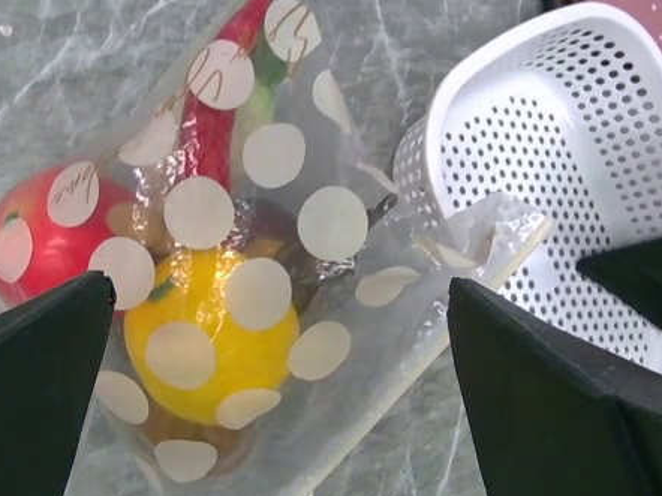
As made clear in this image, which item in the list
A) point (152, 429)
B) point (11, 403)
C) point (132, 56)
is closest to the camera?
point (11, 403)

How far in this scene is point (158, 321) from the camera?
0.234 metres

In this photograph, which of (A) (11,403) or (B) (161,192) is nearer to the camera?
(A) (11,403)

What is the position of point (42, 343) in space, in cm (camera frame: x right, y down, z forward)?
(-5.4, 1.8, 10.8)

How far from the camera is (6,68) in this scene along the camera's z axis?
0.327 m

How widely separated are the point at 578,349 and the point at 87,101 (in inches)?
12.92

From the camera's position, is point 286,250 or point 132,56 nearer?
point 286,250

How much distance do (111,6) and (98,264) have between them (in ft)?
0.661

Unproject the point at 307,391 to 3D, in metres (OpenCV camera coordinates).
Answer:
(-0.011, 0.064, 0.265)

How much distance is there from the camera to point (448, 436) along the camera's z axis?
446 millimetres

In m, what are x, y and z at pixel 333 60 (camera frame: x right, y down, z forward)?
(0.001, -0.136, 0.420)

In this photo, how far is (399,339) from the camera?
28.9 cm

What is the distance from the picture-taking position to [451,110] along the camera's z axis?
448mm

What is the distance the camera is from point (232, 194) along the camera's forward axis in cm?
23.6

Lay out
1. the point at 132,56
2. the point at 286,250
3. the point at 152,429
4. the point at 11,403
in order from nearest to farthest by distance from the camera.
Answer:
1. the point at 11,403
2. the point at 286,250
3. the point at 152,429
4. the point at 132,56

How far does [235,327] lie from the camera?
9.20 inches

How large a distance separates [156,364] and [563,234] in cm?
37.4

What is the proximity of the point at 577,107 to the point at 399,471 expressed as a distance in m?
0.326

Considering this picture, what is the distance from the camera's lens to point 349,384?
283mm

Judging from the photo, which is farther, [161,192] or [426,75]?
[426,75]

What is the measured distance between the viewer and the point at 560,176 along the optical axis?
0.499 metres

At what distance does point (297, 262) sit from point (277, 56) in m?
0.091

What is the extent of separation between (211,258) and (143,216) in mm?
33
